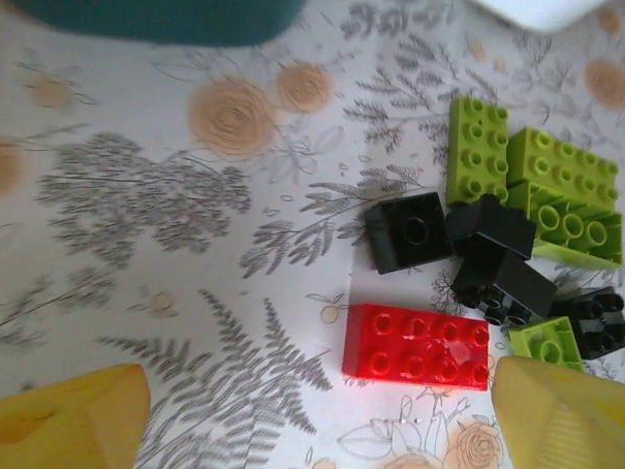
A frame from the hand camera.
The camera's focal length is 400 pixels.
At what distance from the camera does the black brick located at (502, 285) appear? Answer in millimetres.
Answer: That's 180 millimetres.
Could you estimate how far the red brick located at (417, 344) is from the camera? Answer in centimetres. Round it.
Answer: 18 centimetres from the camera.
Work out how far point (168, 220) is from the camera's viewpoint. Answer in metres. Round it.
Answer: Point (168, 220) sits about 0.18 metres away.
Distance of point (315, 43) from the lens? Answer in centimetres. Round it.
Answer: About 22 centimetres from the camera.
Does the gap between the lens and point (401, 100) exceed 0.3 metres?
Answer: no
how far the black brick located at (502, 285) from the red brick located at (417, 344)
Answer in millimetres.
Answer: 47 millimetres
